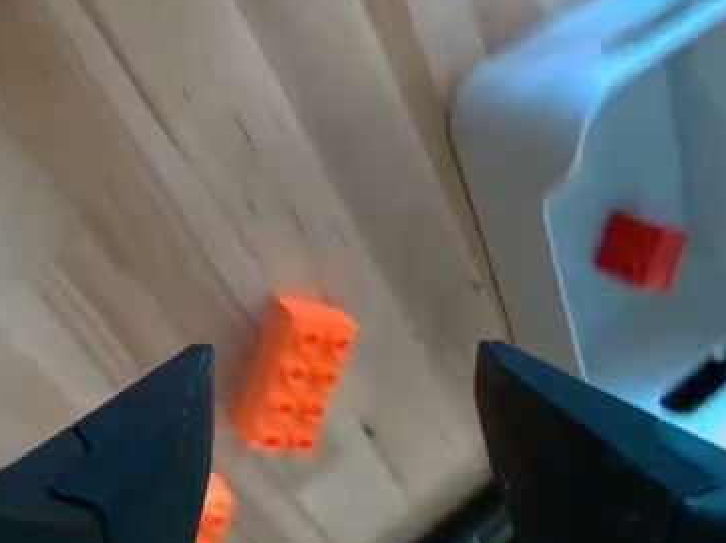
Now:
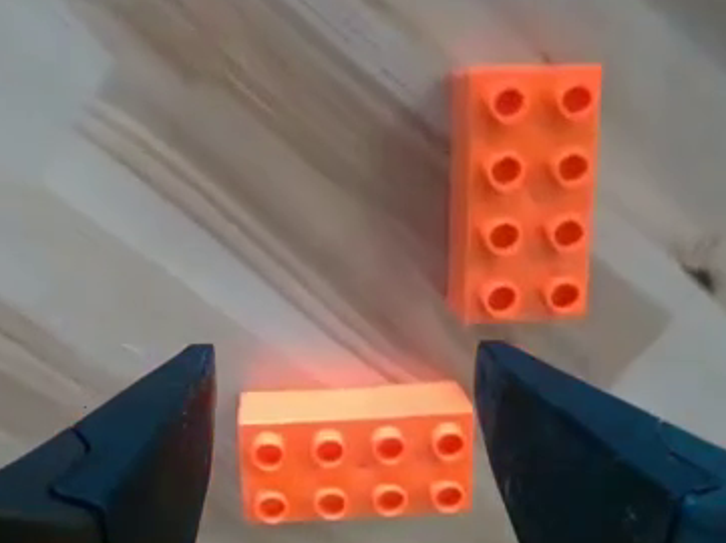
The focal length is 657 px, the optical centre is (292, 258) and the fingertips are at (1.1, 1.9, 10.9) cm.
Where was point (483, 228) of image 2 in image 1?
[275, 402]
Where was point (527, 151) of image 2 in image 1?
[309, 366]
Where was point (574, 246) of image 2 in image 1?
[316, 421]
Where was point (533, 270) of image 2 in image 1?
[293, 429]
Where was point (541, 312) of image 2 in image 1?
[289, 450]
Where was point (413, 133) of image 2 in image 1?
[244, 326]
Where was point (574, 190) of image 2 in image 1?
[326, 391]
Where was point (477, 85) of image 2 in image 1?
[296, 322]
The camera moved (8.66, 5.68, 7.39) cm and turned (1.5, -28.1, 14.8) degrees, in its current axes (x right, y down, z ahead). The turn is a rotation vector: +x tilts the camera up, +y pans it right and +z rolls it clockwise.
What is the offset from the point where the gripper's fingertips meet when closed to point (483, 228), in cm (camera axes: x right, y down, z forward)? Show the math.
Same point in image 1: (275, 402)
Lens distortion: small
Corrected for the turn = (275, 402) rotated by (-1.5, 28.1, -14.8) degrees = (667, 394)
Disparity in x = 667 - 483 = 184 px
Pixels from centre = 667 - 292 = 375 px
Depth = (focal length · move right - pixels from centre · move ahead) / disparity = (657 · 8.66 - 375 · 7.39) / 184 = (5689.62 - 2771.25) / 184 = 2918.37 / 184 = 15.9 cm
Right of the camera = (x - centre x) · depth / focal length = (483 - 292) · 15.9 / 657 = 4.6 cm
Down from the camera = (y - centre y) · depth / focal length = (228 - 258) · 15.9 / 657 = -0.7 cm
Offset = (right, down, depth) - fingertips = (4.6, -0.7, 15.9) - (1.1, 1.9, 10.9) = (3.5, -2.6, 5.0) cm
Between the fingers? no
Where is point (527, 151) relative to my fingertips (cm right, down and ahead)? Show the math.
Same point in image 1: (309, 366)
Lens distortion: small
Corrected for the turn = (309, 366) rotated by (-1.5, 28.1, -14.8) degrees = (699, 347)
Disparity in y = 347 - 151 = 196 px
Pixels from centre = 347 - 258 = 89 px
Depth = (focal length · move down - pixels from centre · move ahead) / disparity = (657 · 5.68 - 89 · 7.39) / 196 = (3731.76 - 657.71) / 196 = 3074.05 / 196 = 15.7 cm
Right of the camera = (x - centre x) · depth / focal length = (527 - 292) · 15.7 / 657 = 5.6 cm
Down from the camera = (y - centre y) · depth / focal length = (151 - 258) · 15.7 / 657 = -2.6 cm
Offset = (right, down, depth) - fingertips = (5.6, -2.6, 15.7) - (1.1, 1.9, 10.9) = (4.5, -4.5, 4.8) cm
Between the fingers? no
